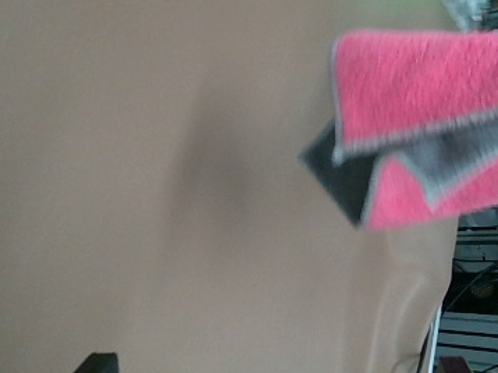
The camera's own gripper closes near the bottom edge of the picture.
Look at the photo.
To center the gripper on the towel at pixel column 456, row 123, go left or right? The answer is right.
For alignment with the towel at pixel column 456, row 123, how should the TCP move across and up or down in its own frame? It's 3.5 in right and 2.8 in up.
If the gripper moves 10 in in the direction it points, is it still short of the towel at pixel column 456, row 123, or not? No.
